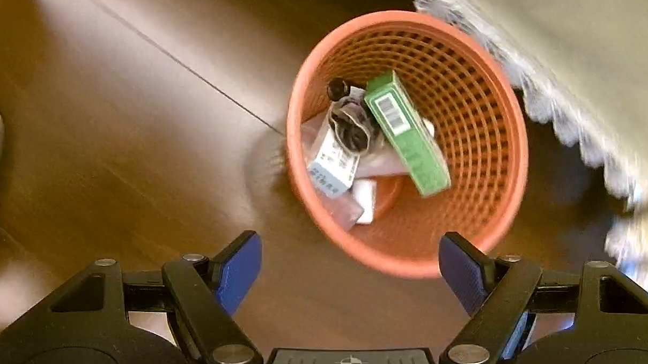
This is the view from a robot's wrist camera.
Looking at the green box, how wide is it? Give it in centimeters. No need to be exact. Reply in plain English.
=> 3 centimetres wide.
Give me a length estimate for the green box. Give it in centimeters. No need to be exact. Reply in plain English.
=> My estimate is 11 centimetres.
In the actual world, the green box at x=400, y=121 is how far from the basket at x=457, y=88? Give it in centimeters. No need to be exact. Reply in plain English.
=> Approximately 7 centimetres.
